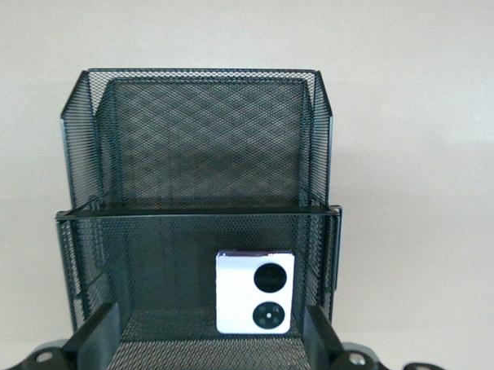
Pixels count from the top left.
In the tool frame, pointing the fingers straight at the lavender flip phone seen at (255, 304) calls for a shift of 3.2cm to the right and 6.0cm down.
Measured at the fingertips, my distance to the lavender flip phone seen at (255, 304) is 14.9cm.
